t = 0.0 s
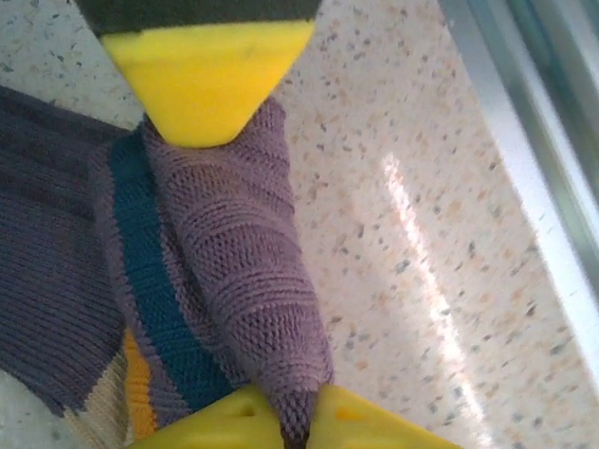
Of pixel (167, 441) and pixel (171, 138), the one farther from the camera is pixel (171, 138).
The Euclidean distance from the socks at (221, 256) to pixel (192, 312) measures 0.6 inches.
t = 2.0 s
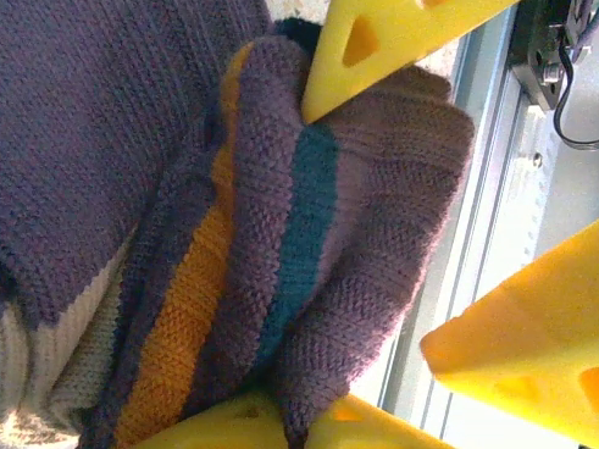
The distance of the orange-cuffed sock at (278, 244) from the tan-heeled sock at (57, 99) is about 1.9 inches.
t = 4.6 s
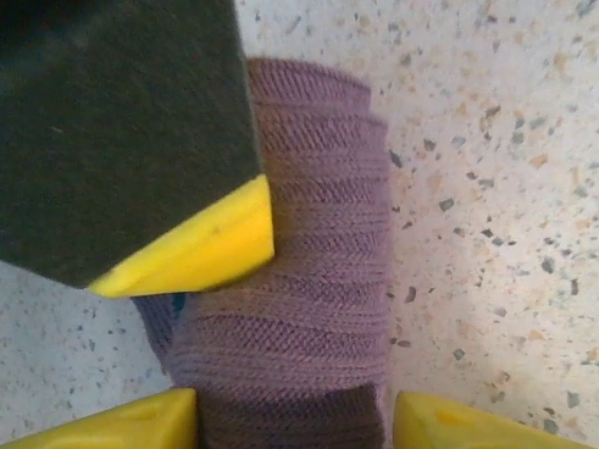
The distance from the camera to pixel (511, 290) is 4.0 inches.
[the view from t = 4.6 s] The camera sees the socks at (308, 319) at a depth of 3.4 inches.
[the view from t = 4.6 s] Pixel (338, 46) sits 5.3 inches from the camera.
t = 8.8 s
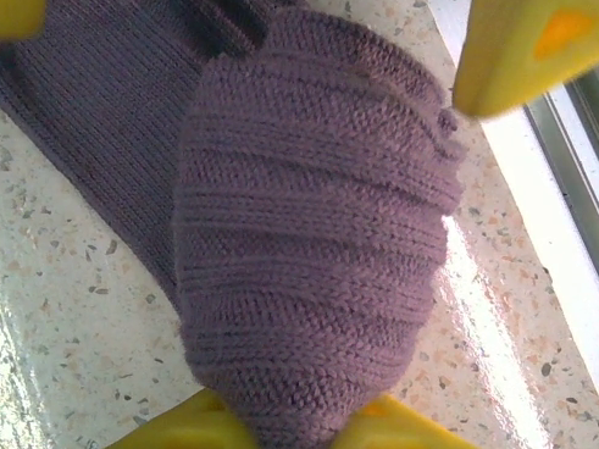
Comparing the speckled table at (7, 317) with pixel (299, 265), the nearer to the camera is pixel (299, 265).
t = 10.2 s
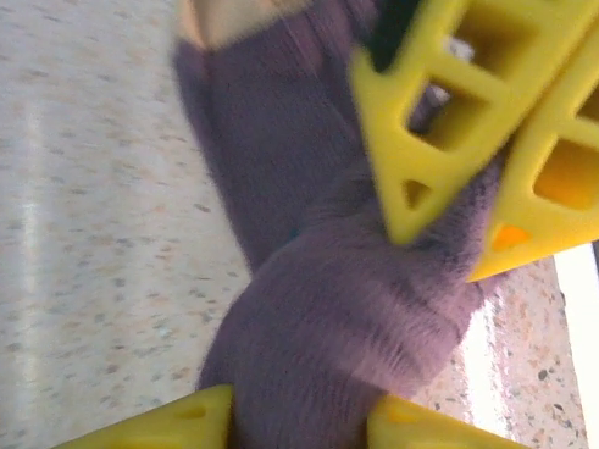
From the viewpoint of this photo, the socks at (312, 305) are 3.1 inches away.
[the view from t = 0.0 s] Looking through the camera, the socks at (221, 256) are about 3.6 inches away.
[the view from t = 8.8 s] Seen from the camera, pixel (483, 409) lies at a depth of 4.8 inches.
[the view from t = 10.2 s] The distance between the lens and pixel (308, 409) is 2.8 inches.
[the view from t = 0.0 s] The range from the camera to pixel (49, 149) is 5.9 inches.
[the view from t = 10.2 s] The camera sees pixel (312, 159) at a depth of 5.8 inches.
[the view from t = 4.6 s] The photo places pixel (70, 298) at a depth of 7.3 inches.
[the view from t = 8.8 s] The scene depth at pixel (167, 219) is 4.8 inches.
